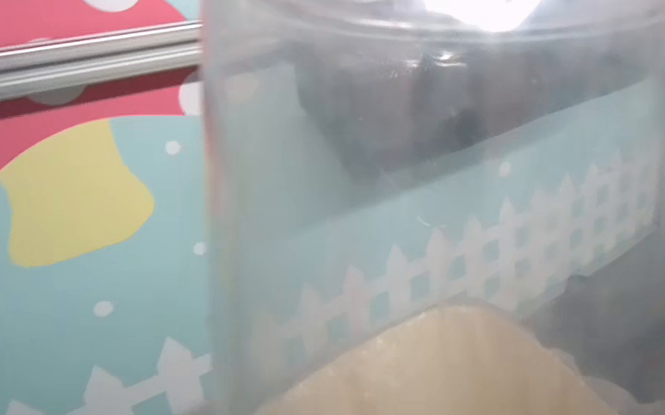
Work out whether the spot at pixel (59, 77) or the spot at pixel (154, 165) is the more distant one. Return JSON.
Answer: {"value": "spot at pixel (154, 165)"}
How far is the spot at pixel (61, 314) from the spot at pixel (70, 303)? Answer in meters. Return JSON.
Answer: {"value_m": 0.011}
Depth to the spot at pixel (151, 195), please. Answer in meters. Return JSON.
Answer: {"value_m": 0.517}
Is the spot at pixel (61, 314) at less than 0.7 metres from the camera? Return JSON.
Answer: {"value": true}
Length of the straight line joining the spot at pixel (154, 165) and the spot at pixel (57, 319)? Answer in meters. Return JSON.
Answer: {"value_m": 0.146}
